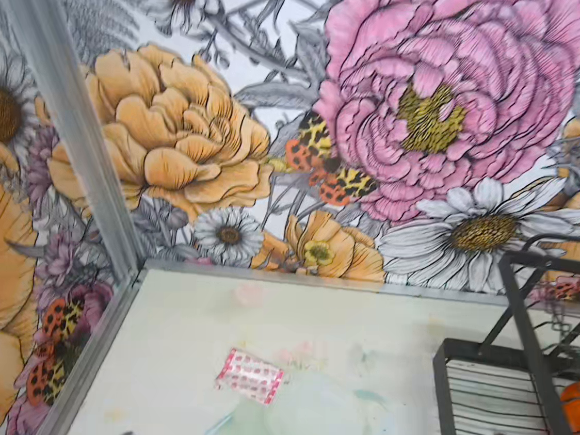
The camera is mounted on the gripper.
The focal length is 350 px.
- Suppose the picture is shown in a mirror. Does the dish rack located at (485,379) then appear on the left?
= yes
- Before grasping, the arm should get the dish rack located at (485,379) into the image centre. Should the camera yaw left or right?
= right
